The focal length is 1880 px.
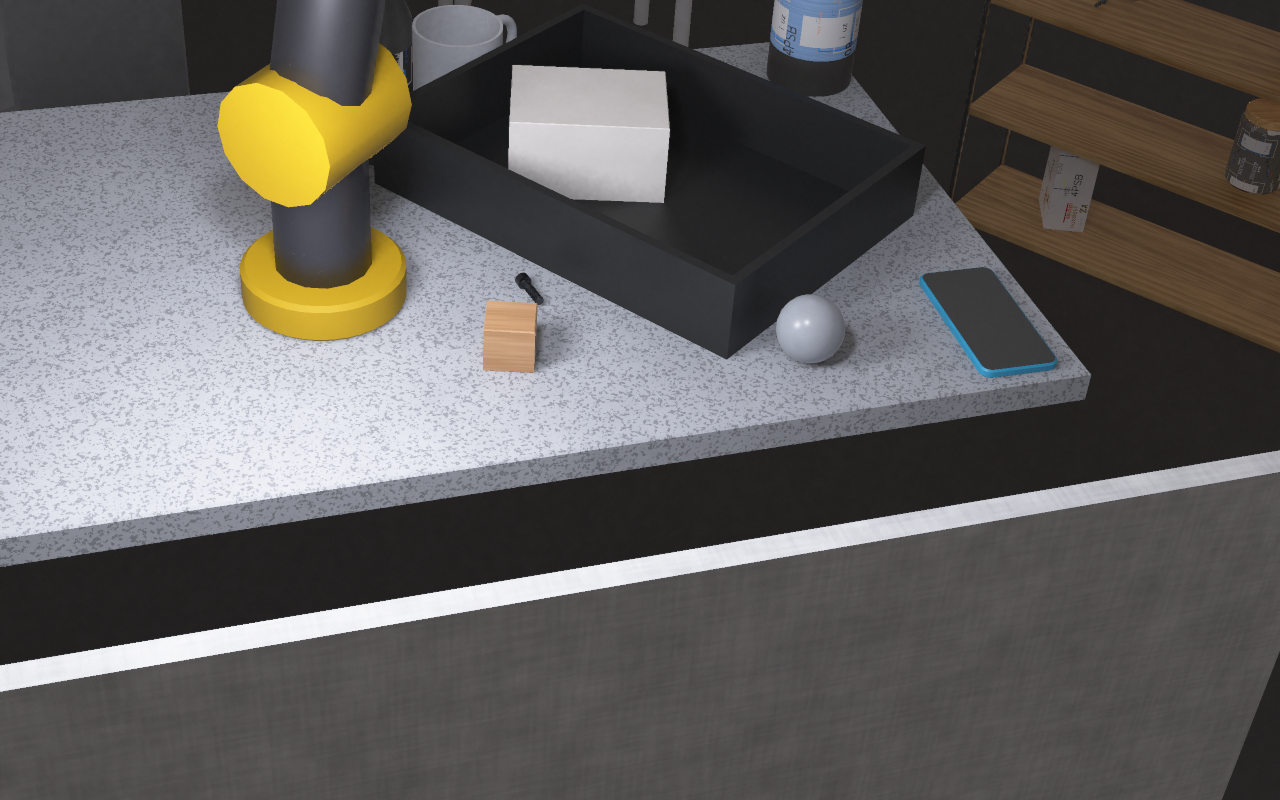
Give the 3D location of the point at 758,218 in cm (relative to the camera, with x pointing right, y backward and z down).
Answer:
(10.9, -172.1, -16.6)

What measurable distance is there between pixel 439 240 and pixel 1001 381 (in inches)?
19.90

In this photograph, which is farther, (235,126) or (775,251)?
(775,251)

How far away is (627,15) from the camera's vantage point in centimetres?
368.6

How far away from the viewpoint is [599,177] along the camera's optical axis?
5.615 ft

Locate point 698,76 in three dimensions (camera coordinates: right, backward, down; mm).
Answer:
(57, -1817, -313)

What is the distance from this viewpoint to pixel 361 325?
5.043ft

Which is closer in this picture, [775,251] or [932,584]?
[932,584]

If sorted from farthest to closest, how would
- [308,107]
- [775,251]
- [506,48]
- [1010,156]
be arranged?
[1010,156], [506,48], [775,251], [308,107]

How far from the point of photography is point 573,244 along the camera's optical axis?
5.259 feet

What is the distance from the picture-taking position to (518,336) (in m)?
1.499

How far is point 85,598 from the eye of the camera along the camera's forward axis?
92.34 inches

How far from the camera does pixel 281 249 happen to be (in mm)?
1528

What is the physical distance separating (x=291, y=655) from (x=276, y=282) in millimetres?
526

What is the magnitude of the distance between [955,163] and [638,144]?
1523 mm

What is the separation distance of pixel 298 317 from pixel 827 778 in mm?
564

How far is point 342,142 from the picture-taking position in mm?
1433
